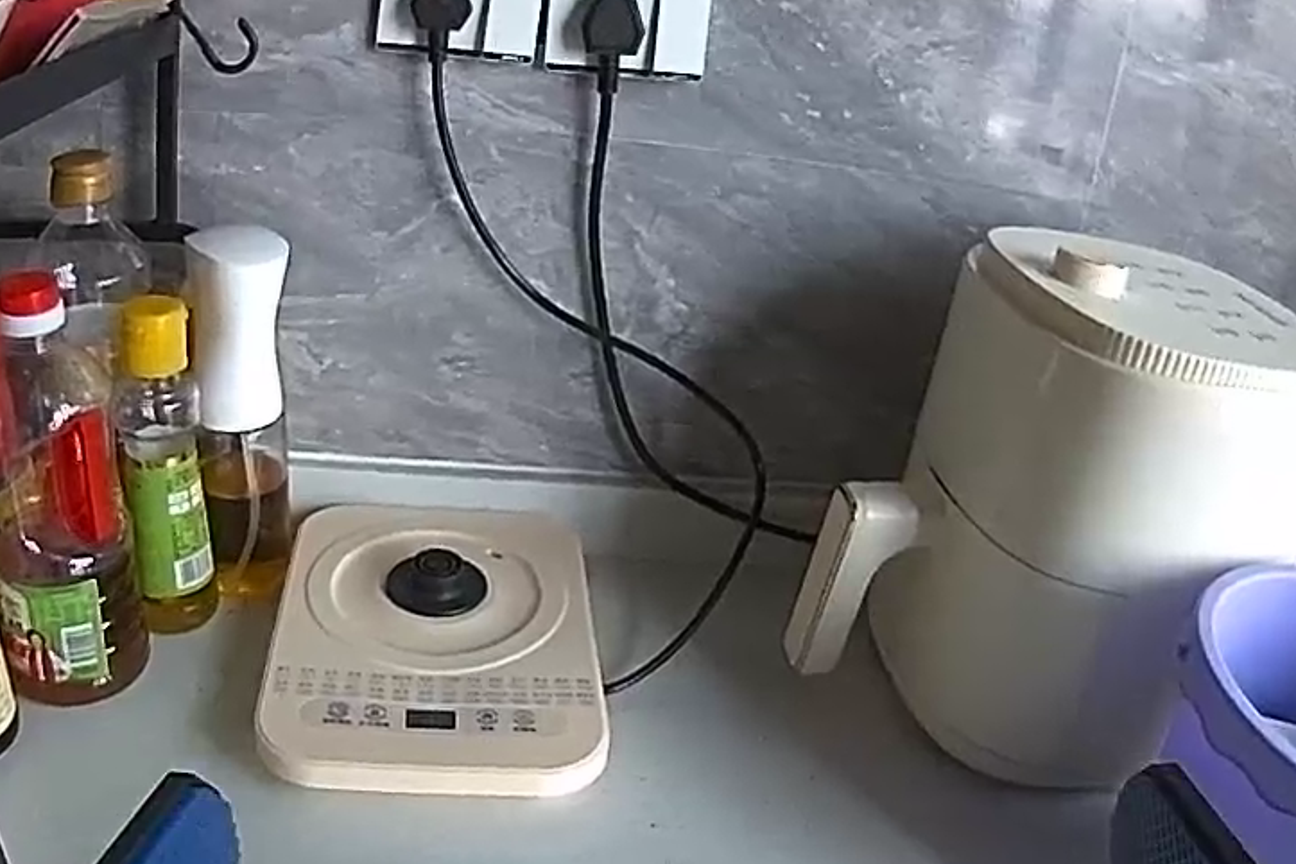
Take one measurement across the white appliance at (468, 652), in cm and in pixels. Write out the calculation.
Real size ≈ 16.9 cm
Edge pixels: (270, 645), (596, 658)
Size in the image = √((596 - 270)² + (658 - 645)²) = 326 px
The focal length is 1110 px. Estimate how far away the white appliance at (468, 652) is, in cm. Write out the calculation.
Distance from the camera = focal length · real size / size in the image = 1110 · 16.9 / 326 = 57.5 cm
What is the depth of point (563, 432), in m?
0.67
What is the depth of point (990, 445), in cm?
51.6
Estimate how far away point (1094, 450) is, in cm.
46.3
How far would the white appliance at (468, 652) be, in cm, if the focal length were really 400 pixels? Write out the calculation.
Distance from the camera = focal length · real size / size in the image = 400 · 16.9 / 326 = 20.7 cm
